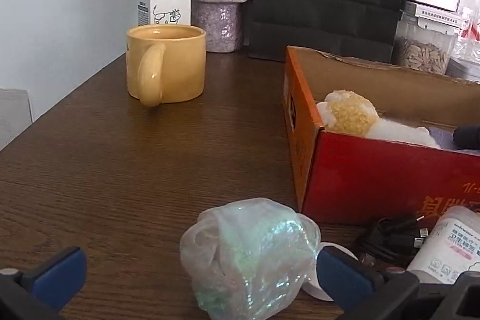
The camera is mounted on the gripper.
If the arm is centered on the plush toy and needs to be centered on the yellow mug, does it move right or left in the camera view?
Left.
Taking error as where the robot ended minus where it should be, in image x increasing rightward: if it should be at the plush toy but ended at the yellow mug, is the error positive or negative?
Negative.
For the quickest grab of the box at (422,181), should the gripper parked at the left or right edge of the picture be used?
Right.
